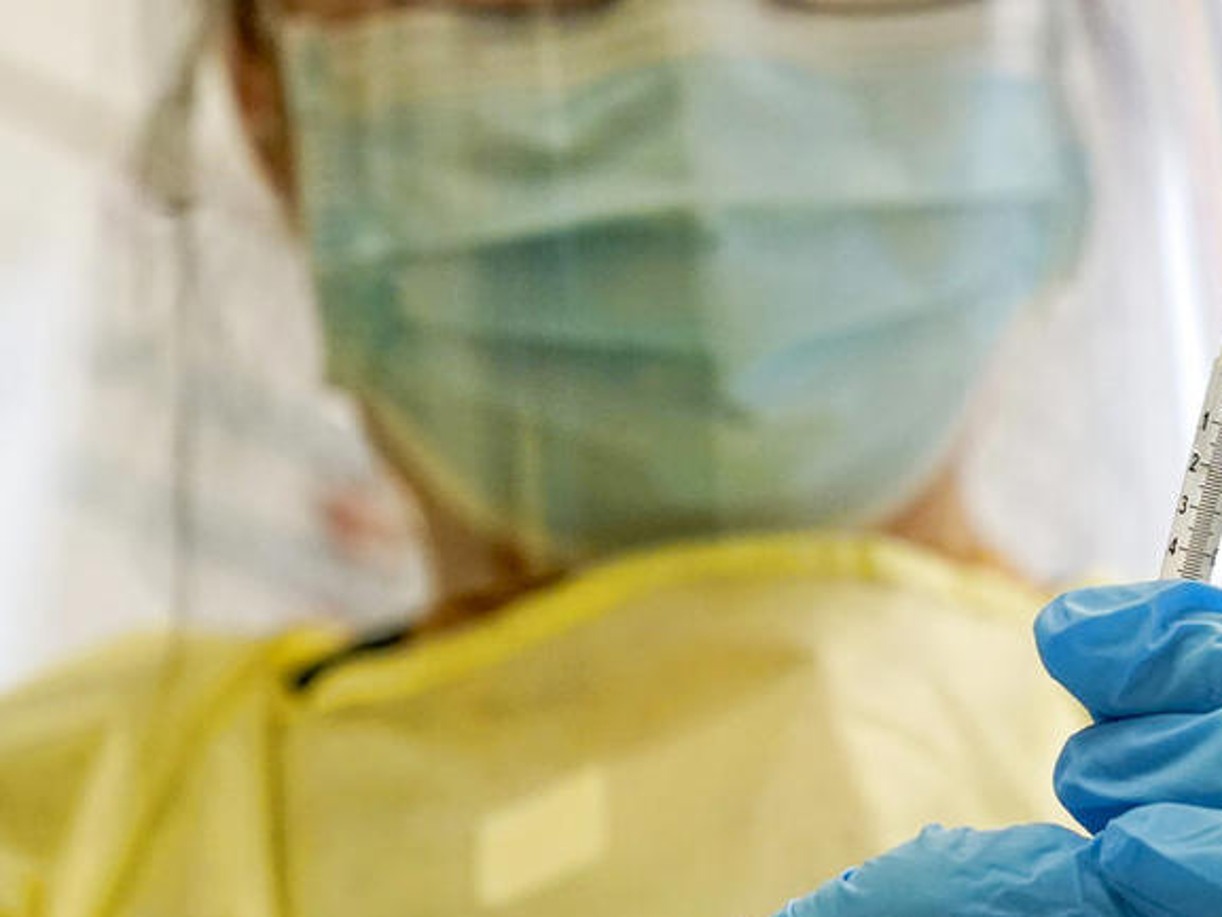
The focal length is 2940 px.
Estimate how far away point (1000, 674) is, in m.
0.495
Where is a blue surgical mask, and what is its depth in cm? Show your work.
Pixel: (676, 250)
Edge pixels: (320, 276), (1083, 212)
Apparent size = √((1083 − 320)² + (276 − 212)²) = 766 px
Physical size ≈ 13.2 cm
Distance from the camera = focal length × physical size / apparent size = 2940 × 13.2 / 766 = 50.7 cm
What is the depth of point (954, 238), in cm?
51.4
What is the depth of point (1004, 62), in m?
0.518
